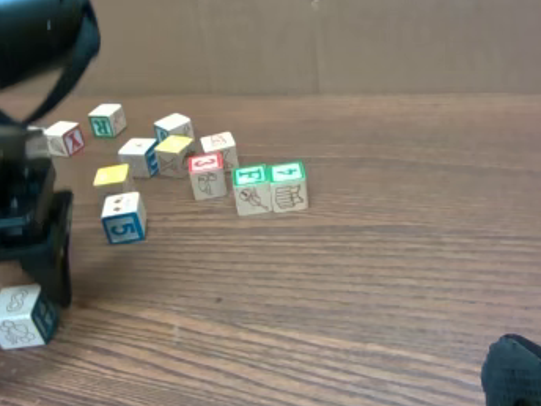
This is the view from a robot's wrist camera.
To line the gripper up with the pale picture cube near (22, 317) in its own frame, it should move 143 millimetres left and 149 millimetres down.
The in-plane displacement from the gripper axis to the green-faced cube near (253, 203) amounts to 6 millimetres right and 132 millimetres down.
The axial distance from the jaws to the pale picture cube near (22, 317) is 185 millimetres.
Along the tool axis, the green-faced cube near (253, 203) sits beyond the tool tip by 310 millimetres.
